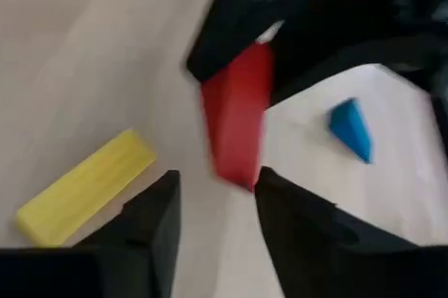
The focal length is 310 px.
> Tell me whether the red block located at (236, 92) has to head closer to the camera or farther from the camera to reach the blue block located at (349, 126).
farther
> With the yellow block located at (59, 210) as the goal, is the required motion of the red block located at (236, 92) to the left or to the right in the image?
left
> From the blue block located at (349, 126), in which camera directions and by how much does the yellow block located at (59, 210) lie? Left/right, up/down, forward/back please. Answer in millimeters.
205 millimetres left; 39 millimetres down; 138 millimetres back
